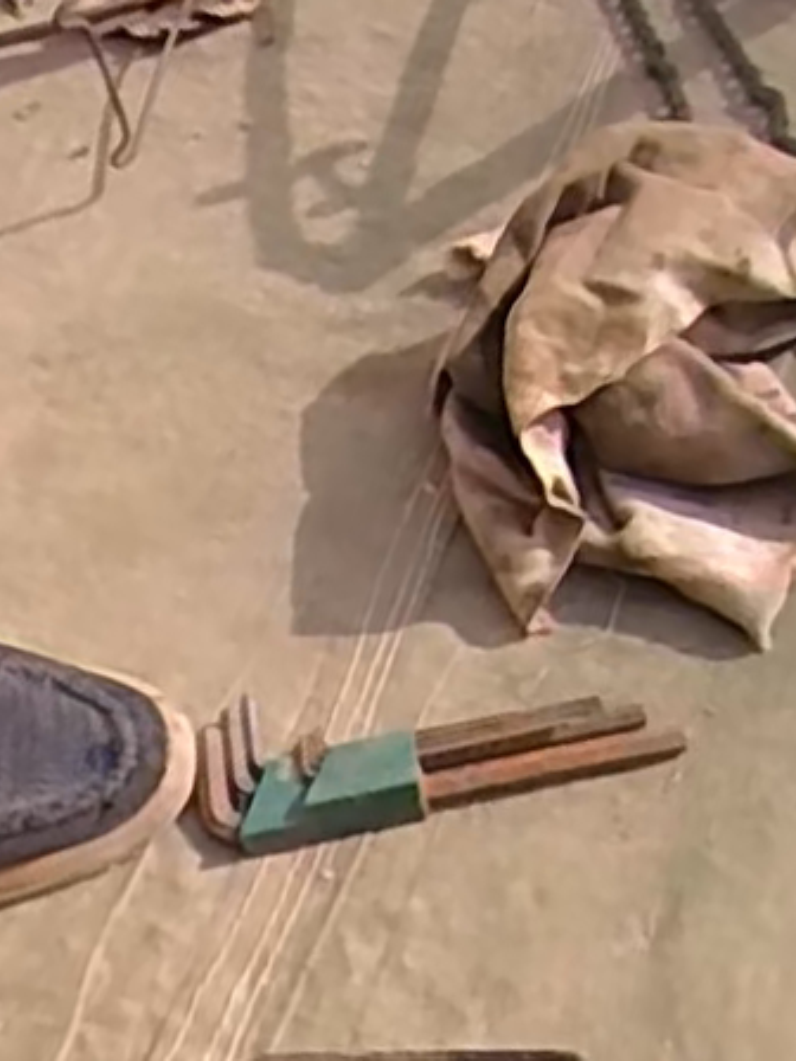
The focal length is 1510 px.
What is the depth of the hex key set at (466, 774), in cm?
56.0
